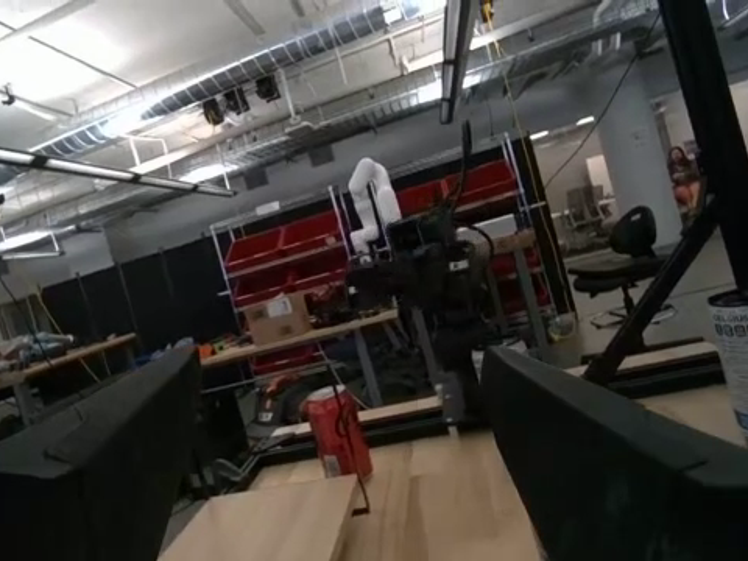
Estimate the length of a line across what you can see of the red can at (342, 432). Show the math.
Physical size ~ 5.9 cm
Endpoints: (317, 440), (361, 428)
Size in pixels = sqrt((361 - 317)**2 + (440 - 428)**2) = 46 px
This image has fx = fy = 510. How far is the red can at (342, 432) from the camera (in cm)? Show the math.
Depth = focal length * physical size / size in pixels = 510 * 5.9 / 46 = 65.4 cm
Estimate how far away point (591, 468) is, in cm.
7.5
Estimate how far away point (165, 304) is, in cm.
390.6
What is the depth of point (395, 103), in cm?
469.8
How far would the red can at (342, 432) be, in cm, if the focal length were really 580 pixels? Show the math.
Depth = focal length * physical size / size in pixels = 580 * 5.9 / 46 = 74.4 cm
